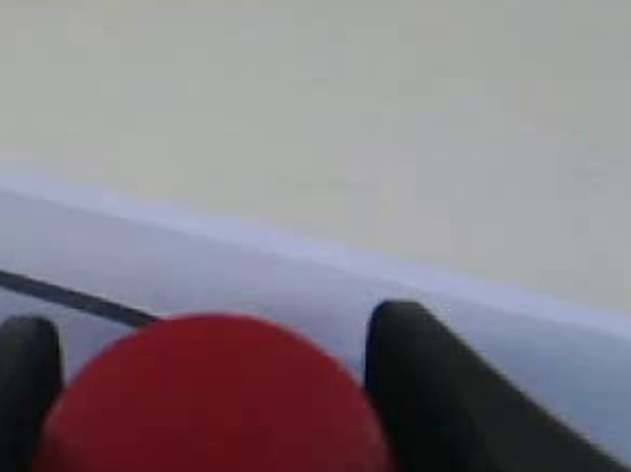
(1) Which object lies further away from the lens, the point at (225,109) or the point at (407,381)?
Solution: point at (225,109)
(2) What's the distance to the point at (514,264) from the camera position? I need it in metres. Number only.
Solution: 0.158
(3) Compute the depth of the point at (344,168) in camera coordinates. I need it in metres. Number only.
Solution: 0.159
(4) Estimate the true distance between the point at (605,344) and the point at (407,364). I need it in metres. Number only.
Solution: 0.062
